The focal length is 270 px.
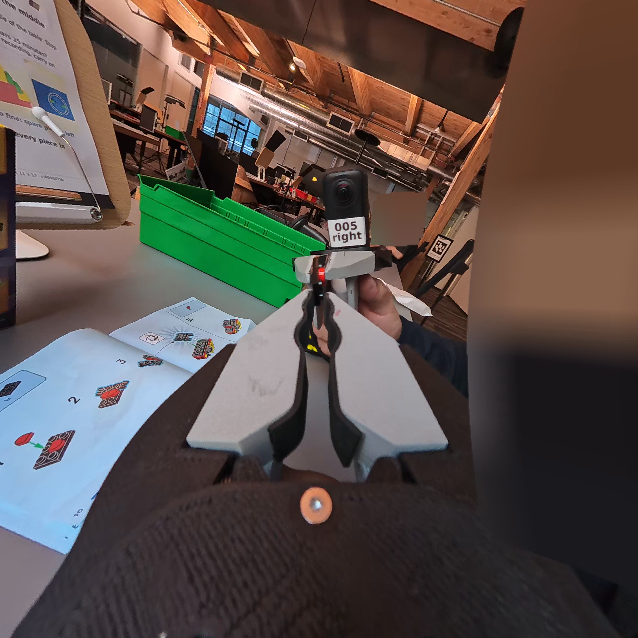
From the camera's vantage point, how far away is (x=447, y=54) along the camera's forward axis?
3.093 metres

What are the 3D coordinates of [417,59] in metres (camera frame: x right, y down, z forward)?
(1.183, -3.100, 3.203)

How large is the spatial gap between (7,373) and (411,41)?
15.155ft

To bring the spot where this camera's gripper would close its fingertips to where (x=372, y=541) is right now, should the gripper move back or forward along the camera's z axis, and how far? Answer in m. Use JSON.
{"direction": "back", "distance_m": 0.107}

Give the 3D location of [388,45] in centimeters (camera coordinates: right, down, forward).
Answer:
(83.4, -329.2, 322.0)

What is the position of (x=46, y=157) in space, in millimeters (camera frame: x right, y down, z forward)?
(-259, -153, 254)

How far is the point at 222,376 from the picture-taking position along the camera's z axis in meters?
0.082

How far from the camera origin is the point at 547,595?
4.1 centimetres

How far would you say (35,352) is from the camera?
197 millimetres

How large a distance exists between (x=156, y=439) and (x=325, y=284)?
11.5 cm

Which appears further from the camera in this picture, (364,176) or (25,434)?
(364,176)

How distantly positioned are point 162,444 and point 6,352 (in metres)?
0.221

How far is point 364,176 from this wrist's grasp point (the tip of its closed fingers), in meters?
0.172

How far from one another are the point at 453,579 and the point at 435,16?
176.14 inches

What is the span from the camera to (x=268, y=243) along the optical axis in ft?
1.312

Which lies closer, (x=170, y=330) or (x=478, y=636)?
(x=478, y=636)

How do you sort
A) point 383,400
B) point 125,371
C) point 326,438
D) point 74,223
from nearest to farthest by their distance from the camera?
point 383,400, point 125,371, point 326,438, point 74,223

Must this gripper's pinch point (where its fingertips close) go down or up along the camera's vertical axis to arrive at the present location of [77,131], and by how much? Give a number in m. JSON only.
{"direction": "up", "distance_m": 0.183}

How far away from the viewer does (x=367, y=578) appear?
0.136 ft

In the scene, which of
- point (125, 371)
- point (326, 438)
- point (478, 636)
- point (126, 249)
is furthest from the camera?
point (126, 249)

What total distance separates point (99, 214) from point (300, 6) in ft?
15.638

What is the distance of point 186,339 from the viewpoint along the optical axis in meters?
0.275

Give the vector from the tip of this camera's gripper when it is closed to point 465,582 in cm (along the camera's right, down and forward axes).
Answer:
(2.3, 5.6, -11.1)

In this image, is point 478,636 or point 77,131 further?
point 77,131

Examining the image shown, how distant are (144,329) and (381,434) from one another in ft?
0.891

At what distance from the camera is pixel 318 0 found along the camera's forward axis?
3.204 m

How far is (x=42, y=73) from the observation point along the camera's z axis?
0.253 meters
